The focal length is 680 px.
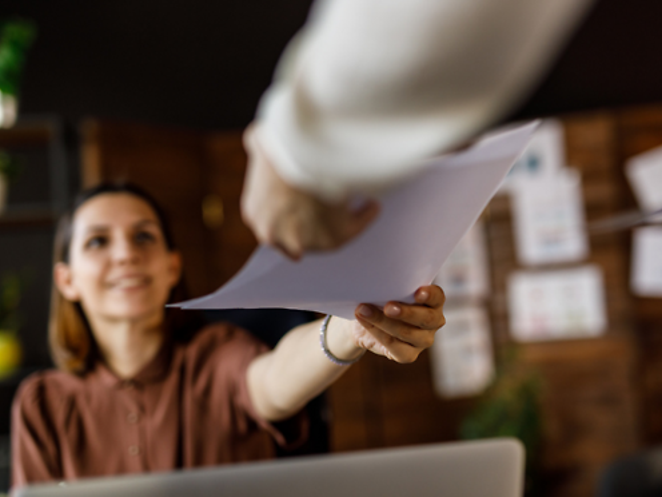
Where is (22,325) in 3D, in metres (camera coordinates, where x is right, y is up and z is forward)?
(-1.65, -0.41, 3.67)

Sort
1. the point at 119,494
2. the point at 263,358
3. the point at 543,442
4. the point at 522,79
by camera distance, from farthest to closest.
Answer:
the point at 543,442 > the point at 263,358 > the point at 119,494 > the point at 522,79

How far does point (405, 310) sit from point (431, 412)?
2.88 metres

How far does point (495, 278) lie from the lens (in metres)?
3.60

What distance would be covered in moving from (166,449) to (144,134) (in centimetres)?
226

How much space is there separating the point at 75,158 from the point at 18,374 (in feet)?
3.86

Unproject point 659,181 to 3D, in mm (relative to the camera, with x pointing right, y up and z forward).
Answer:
(1740, 357, 3534)

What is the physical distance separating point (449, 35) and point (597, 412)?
3.53 meters

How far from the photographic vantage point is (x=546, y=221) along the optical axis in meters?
3.54

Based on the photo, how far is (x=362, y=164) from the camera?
0.41 meters

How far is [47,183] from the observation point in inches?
148

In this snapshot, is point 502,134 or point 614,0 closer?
point 502,134

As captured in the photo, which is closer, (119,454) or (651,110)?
(119,454)

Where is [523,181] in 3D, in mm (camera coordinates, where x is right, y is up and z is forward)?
(1021, 357, 3558)

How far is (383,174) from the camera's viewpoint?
0.42 metres

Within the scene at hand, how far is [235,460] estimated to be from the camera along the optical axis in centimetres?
141

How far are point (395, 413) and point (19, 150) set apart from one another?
97.8 inches

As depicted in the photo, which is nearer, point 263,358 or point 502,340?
point 263,358

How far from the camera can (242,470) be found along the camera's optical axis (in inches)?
31.0

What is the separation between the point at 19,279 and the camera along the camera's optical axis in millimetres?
3690

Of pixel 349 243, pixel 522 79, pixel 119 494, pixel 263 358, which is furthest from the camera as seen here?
pixel 263 358

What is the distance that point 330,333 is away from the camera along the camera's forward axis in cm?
109

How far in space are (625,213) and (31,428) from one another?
3.22 metres
